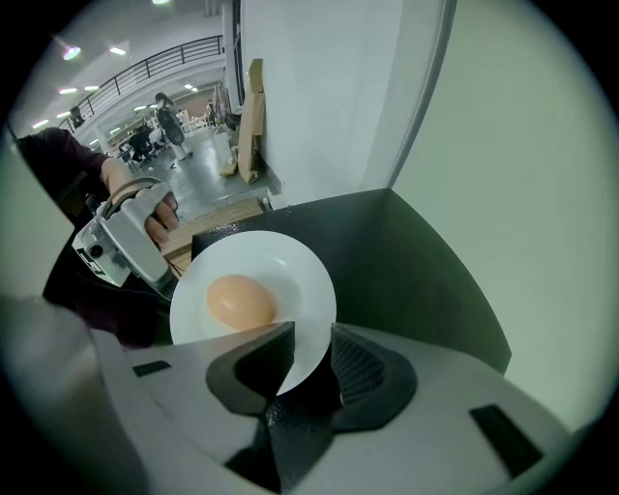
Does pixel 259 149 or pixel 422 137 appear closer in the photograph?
pixel 422 137

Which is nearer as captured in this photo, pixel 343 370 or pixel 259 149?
pixel 343 370

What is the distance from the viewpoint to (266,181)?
1.50m

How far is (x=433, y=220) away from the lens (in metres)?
0.44

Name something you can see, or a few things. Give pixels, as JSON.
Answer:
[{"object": "plate", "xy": [281, 276]}, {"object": "egg", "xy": [240, 301]}]

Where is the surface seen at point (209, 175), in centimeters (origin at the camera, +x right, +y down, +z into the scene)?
(-138.1, -98.3, 160.7)

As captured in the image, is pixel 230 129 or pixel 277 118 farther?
pixel 230 129

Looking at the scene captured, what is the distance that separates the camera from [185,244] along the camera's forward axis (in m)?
1.23

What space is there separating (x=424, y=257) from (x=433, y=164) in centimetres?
38.0

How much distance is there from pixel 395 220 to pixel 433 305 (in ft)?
0.62

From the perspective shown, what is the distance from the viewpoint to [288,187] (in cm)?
117.8

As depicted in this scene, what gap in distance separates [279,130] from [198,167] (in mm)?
1699

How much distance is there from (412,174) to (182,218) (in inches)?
78.24

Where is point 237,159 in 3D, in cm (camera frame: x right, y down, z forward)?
(-100.2, -120.1, 165.7)

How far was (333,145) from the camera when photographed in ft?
1.76

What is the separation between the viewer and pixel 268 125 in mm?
1076

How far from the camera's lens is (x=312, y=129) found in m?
0.60

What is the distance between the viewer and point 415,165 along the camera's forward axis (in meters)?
0.42
